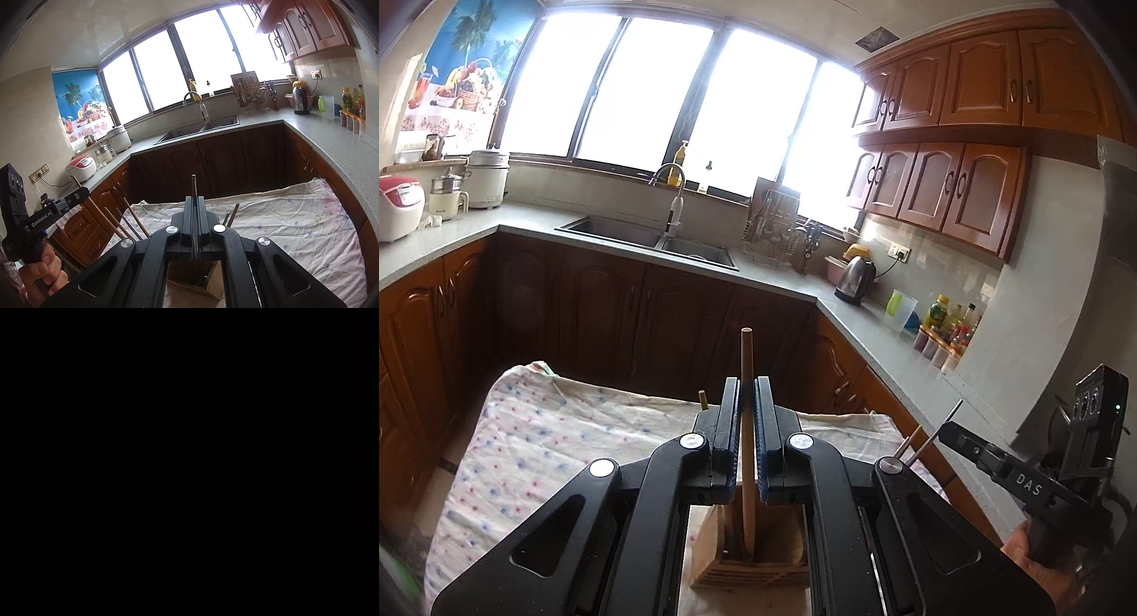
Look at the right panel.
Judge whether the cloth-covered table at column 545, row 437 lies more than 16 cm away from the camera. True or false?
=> true
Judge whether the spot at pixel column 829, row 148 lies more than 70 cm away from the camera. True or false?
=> true
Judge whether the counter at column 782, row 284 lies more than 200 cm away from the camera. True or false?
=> false
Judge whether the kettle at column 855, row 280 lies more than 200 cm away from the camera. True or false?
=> false
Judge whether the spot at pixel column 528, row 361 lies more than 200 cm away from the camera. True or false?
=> false
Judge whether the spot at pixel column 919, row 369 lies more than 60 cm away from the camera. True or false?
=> true
